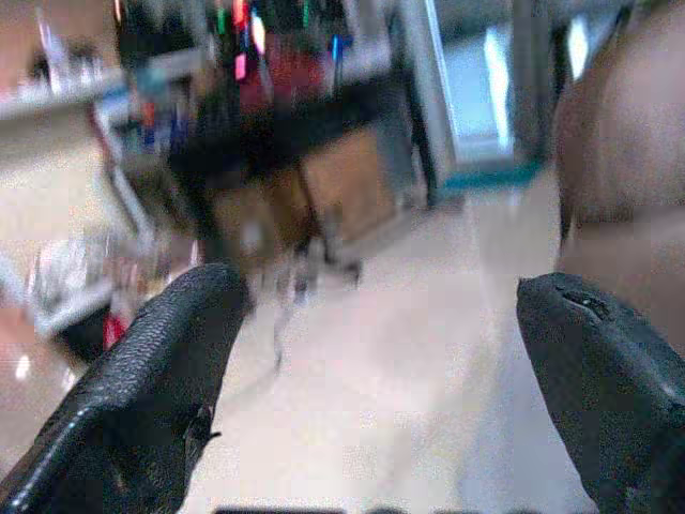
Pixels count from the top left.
> Between the spot at pixel 652,272 and the spot at pixel 581,393, which is further from where the shot was taken?
the spot at pixel 652,272
> Between the spot at pixel 613,354 and the spot at pixel 584,73, which is further from where the shot was taken?
the spot at pixel 584,73
> Between the spot at pixel 638,347 and the spot at pixel 602,153, which is further from where the shot was taken?
the spot at pixel 602,153
> what depth is the spot at pixel 166,452 at
6.6 cm
> What is the Euclidean distance between the spot at pixel 584,73 and the spot at pixel 581,393?
82.7 cm
> Find the distance between the spot at pixel 613,354 and the spot at pixel 652,272.
62.4 cm
> Distance, the spot at pixel 602,153 to the spot at pixel 638,347?
73.8 cm
